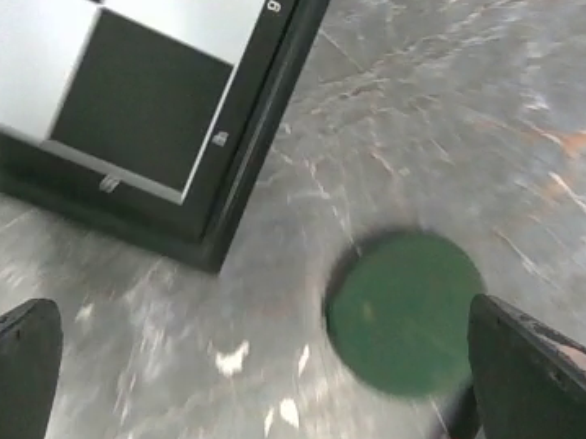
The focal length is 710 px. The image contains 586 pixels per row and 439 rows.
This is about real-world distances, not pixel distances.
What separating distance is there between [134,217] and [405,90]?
9.9cm

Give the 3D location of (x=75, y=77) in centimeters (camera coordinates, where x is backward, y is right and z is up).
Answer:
(-16.7, -5.2, 3.4)

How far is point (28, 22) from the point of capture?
164mm

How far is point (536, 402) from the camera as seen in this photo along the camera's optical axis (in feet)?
0.369

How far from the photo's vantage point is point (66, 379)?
0.206 meters

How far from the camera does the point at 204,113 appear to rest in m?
0.174

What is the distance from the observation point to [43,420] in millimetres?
135

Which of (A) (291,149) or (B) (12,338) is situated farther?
(A) (291,149)

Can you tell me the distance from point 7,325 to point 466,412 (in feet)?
0.520

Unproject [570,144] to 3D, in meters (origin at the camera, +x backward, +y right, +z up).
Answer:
(-0.238, 0.092, 0.025)

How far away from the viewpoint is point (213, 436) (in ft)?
0.709

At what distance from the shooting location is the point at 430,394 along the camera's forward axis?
0.226 metres

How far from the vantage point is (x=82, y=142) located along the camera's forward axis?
168 mm

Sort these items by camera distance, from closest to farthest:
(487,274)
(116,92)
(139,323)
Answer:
1. (116,92)
2. (139,323)
3. (487,274)

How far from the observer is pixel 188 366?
0.700 feet

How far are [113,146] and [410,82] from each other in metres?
0.101

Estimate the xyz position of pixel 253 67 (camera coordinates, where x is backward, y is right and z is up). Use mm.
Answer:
(-177, -10, 38)

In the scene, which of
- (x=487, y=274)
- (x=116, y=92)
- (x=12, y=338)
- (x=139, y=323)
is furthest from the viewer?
(x=487, y=274)

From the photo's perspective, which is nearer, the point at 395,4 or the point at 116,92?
the point at 116,92

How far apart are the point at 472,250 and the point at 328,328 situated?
0.054 metres

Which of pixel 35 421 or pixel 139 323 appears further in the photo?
pixel 139 323

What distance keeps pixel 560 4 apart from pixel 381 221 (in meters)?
0.094
